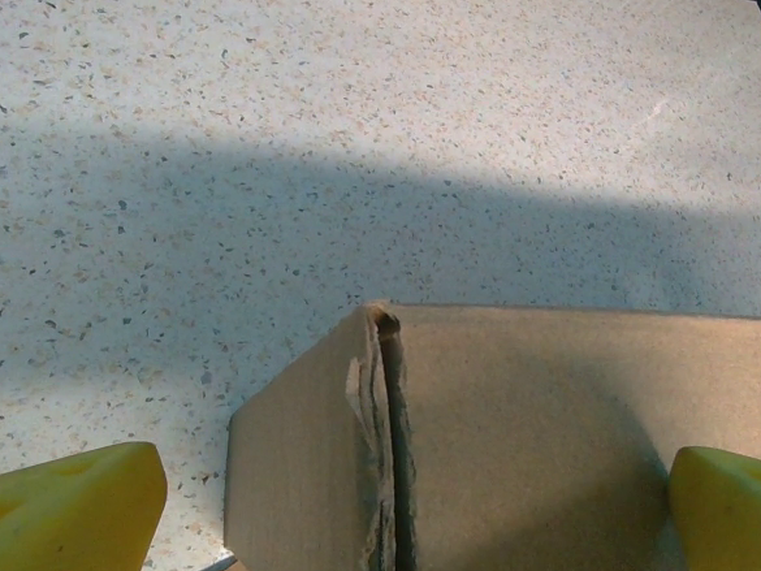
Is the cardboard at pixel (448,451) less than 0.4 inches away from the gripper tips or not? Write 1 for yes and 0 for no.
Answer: 0
